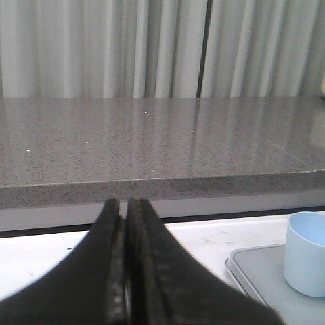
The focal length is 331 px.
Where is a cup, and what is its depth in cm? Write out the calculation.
Position in the image: (316, 253)
Edge pixels: (311, 296), (318, 214)
Span in the image = sqrt((318 - 311)^2 + (296 - 214)^2) = 82 px
Real span: about 10.2 cm
Depth = focal length * real span / span in the image = 331 * 10.2 / 82 = 41.2 cm
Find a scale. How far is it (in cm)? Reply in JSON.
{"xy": [251, 270], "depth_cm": 45.2}
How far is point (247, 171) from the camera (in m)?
0.611
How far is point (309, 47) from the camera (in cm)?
120.7
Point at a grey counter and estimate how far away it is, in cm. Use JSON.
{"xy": [116, 141], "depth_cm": 73.6}
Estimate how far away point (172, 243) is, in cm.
8.8
